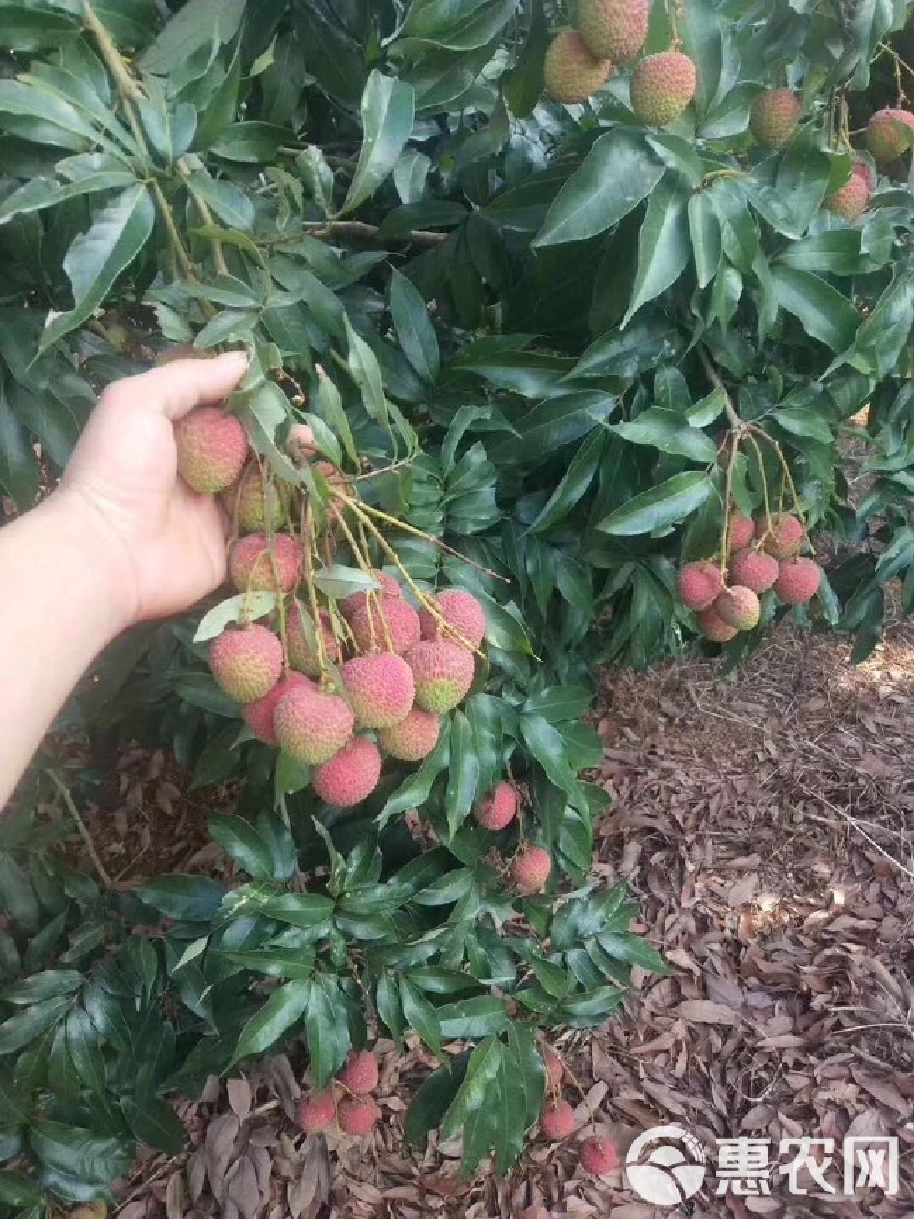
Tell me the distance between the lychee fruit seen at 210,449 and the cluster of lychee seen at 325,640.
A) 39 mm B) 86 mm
B)
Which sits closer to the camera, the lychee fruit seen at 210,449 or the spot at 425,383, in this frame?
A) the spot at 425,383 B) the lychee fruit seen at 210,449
B)
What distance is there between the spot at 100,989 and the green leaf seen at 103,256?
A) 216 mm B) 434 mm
B)
